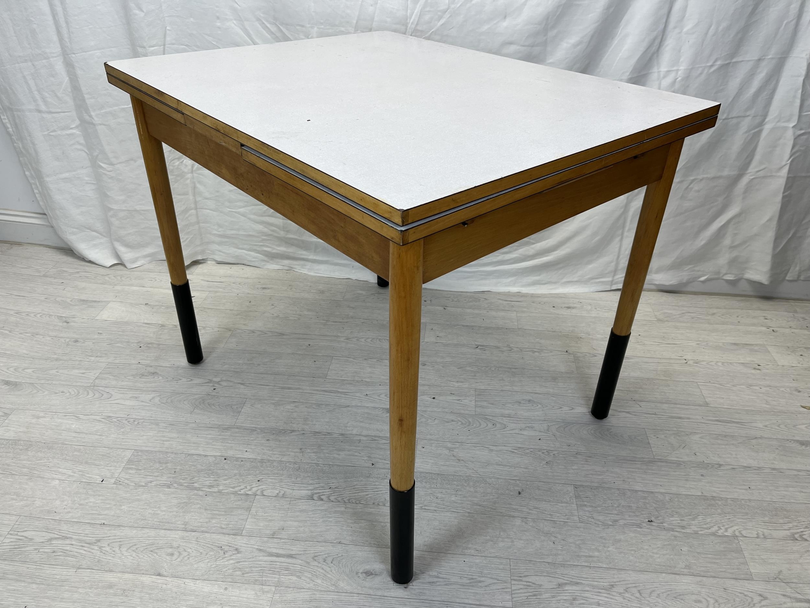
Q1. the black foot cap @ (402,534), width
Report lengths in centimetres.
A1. Probably around 4.0 cm.

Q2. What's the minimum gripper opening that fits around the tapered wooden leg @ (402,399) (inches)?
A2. About 1.6 in.

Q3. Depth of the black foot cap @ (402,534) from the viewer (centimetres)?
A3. Roughly 170.2 cm.

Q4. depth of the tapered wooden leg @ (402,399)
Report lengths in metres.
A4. I'd say 1.523 m.

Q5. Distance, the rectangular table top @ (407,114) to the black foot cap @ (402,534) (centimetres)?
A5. That's roughly 77.6 cm.

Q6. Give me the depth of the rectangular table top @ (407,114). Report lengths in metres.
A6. I'd estimate 1.619 m.

